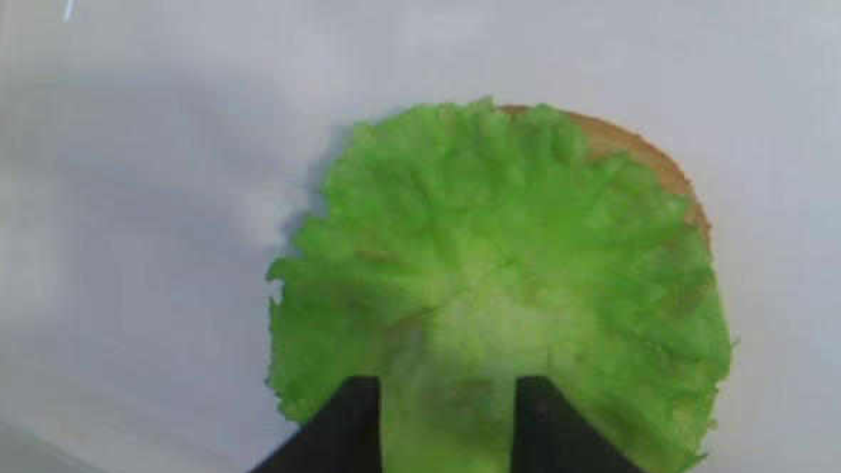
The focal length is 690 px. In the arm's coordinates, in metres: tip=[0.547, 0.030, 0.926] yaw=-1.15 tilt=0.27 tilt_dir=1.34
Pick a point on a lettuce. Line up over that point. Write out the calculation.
Lettuce: at (478, 257)
Where the gripper would land: (495, 332)
Offset right in the picture ≈ -0.005 m
Offset up in the picture ≈ 0.021 m
Picture right, in the arm's axes = (cos(yaw), sin(yaw)) = (cos(-1.15), sin(-1.15)) = (0.408, -0.913)
Picture up, in the arm's axes = (-sin(yaw), cos(yaw)) = (0.913, 0.408)
Move = offset right × picture right + offset up × picture up = -0.005 × (0.408, -0.913) + 0.021 × (0.913, 0.408) = (0.017, 0.013) m
New position = tip + move = (0.547, 0.030) + (0.017, 0.013) = (0.564, 0.043) m
Length of the move = √(0.017² + 0.013²) = 0.021 m
Lined up before moving (within 0.02 m)? 0.021 ≥ 0.02, so no
